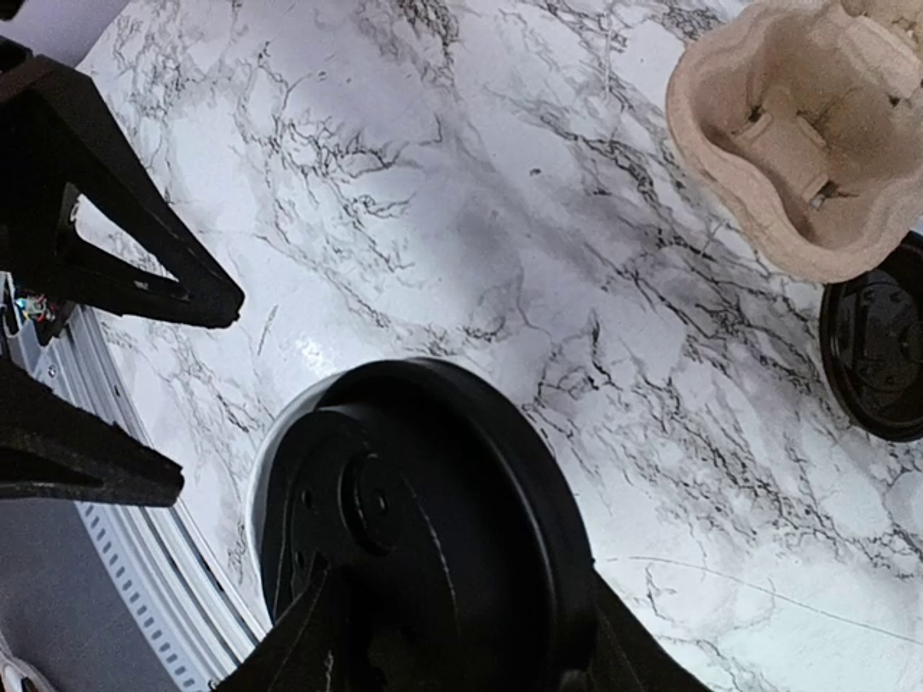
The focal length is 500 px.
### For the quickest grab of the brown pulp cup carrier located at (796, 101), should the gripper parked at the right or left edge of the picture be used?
right

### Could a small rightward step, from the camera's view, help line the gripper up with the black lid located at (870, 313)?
yes

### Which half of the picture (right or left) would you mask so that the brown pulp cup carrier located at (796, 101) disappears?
right

